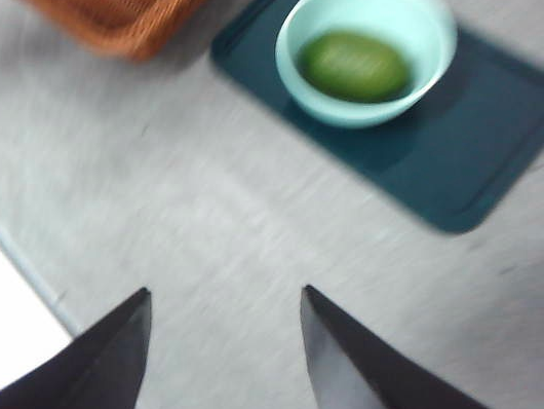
Is the bowl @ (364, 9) less than 20 in away from the gripper tips or not? Yes or no? Yes
which direction should the robot hand go, and how much, to face the dull dark-green avocado straight on
(in inches) Answer in a sentence. Aiming the tool tip at the dull dark-green avocado without moving forward requires 3.9 in right and 1.3 in up.
Advance the TCP 20 in along its approach direction: would it remain short of the dull dark-green avocado? Yes or no? No
